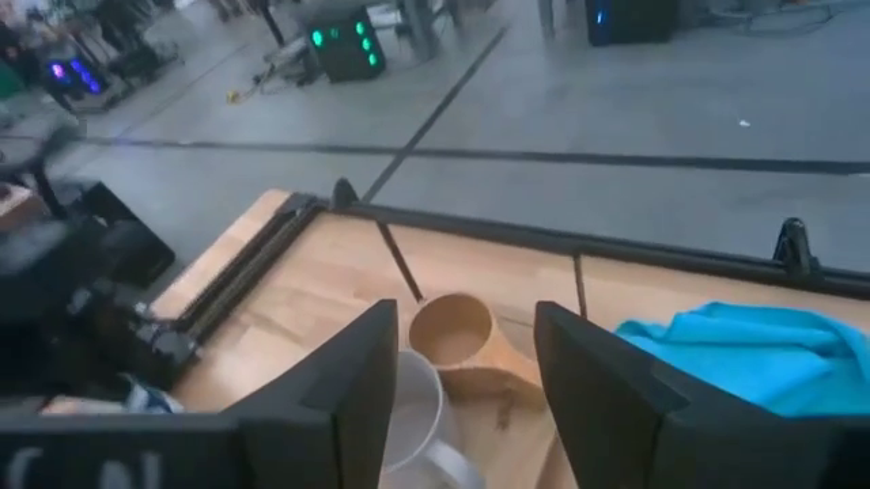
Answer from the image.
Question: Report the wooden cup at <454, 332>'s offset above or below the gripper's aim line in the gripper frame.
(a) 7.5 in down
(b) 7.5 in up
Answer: (a)

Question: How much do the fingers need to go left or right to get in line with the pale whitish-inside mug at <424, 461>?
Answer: 0.7 in to the left

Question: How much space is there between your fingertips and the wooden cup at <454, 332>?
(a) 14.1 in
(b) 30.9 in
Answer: (a)

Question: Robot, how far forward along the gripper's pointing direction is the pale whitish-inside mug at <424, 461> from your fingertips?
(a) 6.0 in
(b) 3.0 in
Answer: (a)

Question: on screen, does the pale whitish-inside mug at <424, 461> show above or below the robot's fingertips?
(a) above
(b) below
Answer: (b)

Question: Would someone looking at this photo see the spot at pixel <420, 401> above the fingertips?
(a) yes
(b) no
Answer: (b)

